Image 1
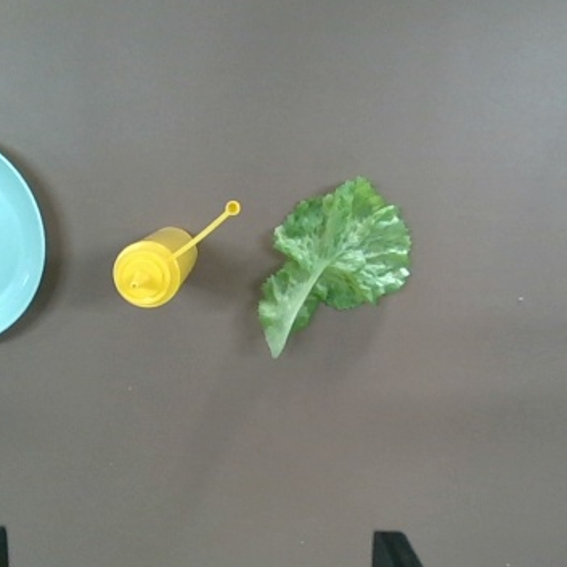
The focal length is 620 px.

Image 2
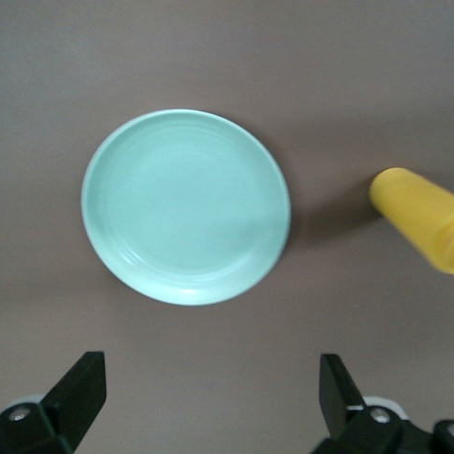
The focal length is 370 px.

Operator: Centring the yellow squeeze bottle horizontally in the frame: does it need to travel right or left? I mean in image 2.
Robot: left
